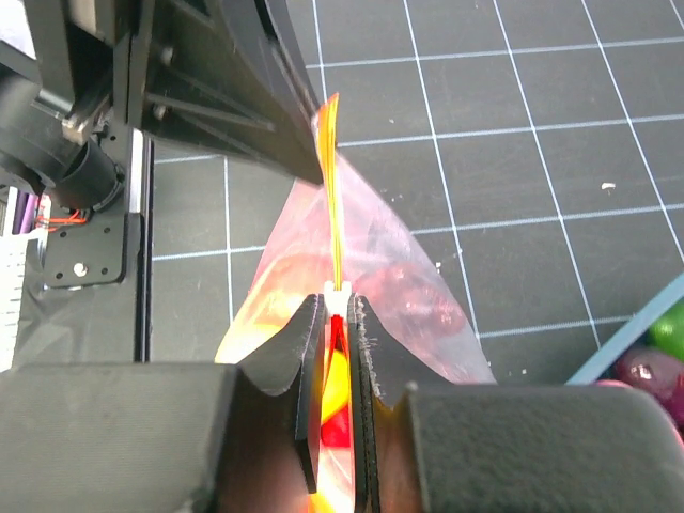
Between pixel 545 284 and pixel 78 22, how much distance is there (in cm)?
39.1

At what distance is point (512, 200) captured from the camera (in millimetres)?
416

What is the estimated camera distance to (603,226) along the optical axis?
1.340ft

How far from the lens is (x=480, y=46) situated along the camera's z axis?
0.475 meters

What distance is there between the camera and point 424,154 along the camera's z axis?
0.430 metres

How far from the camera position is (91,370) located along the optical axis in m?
0.034

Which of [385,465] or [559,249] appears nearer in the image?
[385,465]

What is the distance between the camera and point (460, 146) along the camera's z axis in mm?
434

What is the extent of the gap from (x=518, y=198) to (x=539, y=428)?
0.423 meters

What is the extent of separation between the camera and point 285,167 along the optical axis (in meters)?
0.179

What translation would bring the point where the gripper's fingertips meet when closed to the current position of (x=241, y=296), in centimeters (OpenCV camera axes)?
(-9.1, 1.9, 23.2)

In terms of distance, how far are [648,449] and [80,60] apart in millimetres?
153

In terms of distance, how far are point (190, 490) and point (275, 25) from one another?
0.471ft

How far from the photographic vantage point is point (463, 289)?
0.386 metres

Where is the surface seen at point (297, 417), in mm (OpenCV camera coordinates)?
(-8, 26, 68)

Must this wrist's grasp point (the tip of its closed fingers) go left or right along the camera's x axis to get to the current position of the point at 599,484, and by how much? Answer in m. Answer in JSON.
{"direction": "right", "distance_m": 0.020}

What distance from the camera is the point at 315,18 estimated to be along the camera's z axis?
1.587 ft

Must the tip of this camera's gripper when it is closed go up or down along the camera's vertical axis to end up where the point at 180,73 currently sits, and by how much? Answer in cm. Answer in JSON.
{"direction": "up", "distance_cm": 8.2}

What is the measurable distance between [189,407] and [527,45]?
55.9 cm

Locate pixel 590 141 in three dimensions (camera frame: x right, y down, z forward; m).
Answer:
(0.261, -0.121, 0.439)

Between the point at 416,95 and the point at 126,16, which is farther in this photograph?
the point at 416,95

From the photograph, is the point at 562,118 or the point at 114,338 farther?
the point at 562,118

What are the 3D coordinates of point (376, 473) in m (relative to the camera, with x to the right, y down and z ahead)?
(0.005, 0.033, 0.064)

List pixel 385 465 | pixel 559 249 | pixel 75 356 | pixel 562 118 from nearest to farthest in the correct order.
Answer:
pixel 385 465 < pixel 75 356 < pixel 559 249 < pixel 562 118

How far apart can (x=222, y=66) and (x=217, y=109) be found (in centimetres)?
1.7

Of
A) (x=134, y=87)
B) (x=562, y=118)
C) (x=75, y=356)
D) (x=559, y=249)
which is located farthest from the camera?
(x=562, y=118)

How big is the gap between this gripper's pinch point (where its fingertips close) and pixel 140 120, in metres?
0.097
